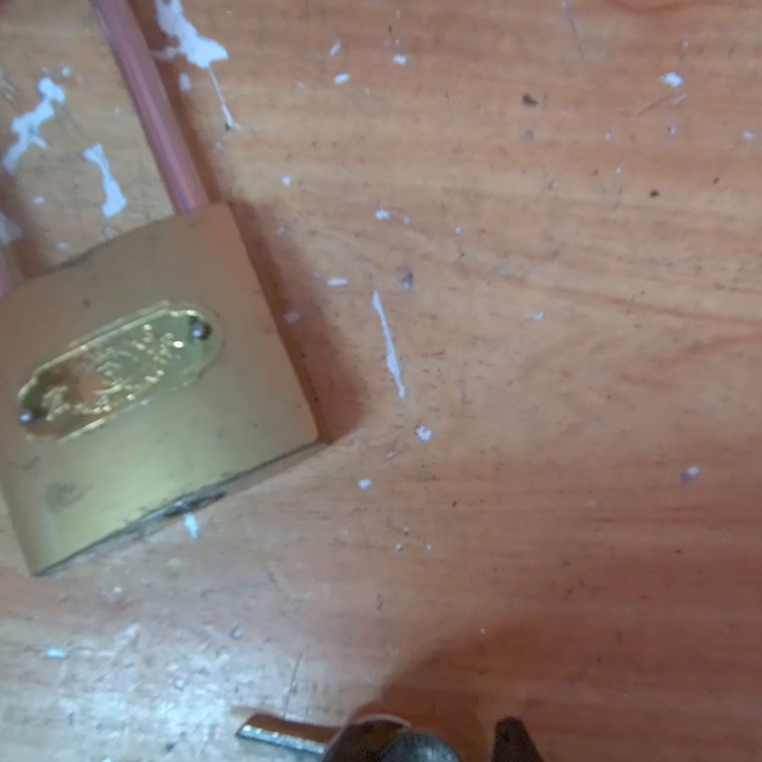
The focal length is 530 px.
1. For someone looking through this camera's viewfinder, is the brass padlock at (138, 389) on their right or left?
left
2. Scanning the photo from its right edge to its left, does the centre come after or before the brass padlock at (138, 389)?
before
